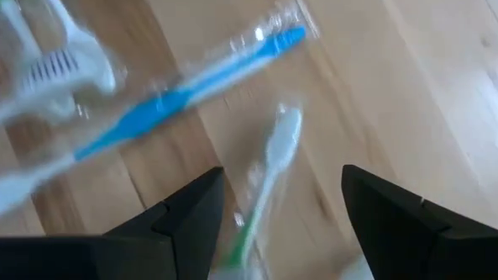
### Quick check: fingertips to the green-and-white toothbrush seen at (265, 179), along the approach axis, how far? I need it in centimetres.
That'd be 2.6 centimetres.

